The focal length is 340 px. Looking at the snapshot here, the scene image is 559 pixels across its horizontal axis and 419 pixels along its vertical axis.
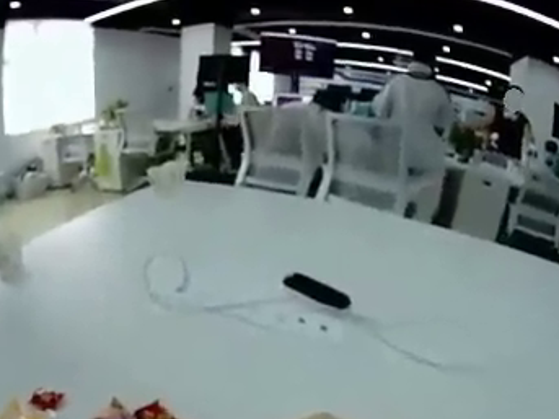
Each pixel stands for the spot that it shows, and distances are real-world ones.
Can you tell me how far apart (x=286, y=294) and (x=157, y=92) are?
6.18 meters

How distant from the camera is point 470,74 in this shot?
5.23 metres

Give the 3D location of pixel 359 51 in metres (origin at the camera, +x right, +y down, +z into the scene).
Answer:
(1.386, -2.898, 5.634)

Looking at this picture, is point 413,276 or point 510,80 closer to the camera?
point 413,276

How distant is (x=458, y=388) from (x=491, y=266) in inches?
17.93

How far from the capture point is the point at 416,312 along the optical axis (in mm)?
501

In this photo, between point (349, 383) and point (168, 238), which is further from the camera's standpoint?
point (168, 238)

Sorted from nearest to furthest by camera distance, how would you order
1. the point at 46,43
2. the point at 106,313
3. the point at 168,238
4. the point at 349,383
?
the point at 349,383 → the point at 106,313 → the point at 168,238 → the point at 46,43

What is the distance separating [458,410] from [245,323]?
301 millimetres

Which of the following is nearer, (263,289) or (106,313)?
(106,313)

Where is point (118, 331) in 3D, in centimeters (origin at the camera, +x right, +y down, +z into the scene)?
(-22.0, 15.6, 40.9)

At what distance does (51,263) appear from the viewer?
1.912 feet

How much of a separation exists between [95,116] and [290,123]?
13.933 feet

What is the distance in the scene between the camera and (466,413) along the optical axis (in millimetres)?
303

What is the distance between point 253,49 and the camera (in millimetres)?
6140

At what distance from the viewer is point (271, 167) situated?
2.19 metres

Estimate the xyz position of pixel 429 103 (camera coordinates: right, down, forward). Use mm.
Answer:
(916, -706, 1960)

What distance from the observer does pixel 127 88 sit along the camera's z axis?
5292mm

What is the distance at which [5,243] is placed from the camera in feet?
1.69

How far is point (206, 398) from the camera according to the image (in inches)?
12.47

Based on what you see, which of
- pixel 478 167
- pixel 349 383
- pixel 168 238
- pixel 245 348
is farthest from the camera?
pixel 478 167

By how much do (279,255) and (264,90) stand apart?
4768 millimetres

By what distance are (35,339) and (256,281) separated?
14.31 inches
